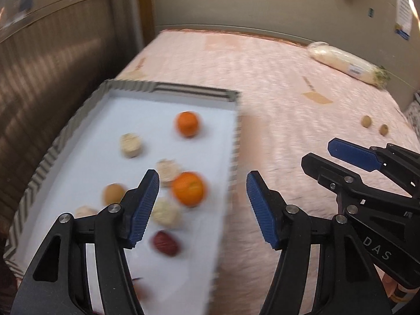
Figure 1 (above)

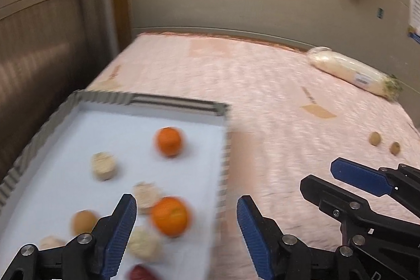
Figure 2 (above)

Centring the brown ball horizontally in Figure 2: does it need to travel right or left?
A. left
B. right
B. right
